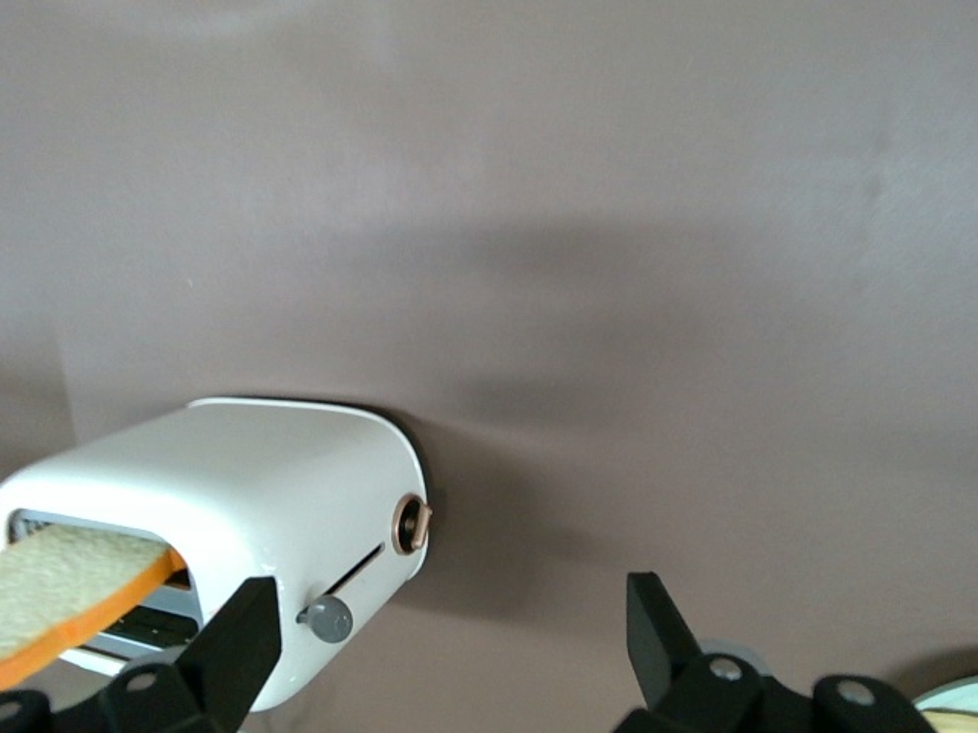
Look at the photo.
Width-wise, the tiny grey round knob near (327, 614) comes in at 2.4 cm.
